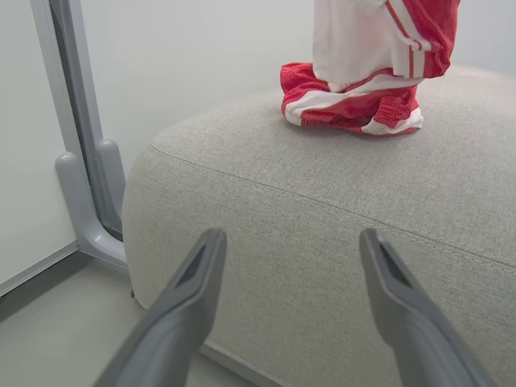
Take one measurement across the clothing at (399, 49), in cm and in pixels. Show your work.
True size ≈ 13.5 cm
Endpoints: (313, 31), (450, 60)
Size in pixels = √((450 − 313)² + (60 − 31)²) = 140 px
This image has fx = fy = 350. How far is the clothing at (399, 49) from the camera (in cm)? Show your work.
Distance = focal length × true size ÷ size in pixels = 350 × 13.5 ÷ 140 = 33.8 cm
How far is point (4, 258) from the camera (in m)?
0.529
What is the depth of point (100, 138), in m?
0.625
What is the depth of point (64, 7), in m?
0.502
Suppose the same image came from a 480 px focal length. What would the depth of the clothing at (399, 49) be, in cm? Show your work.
Distance = focal length × true size ÷ size in pixels = 480 × 13.5 ÷ 140 = 46.3 cm
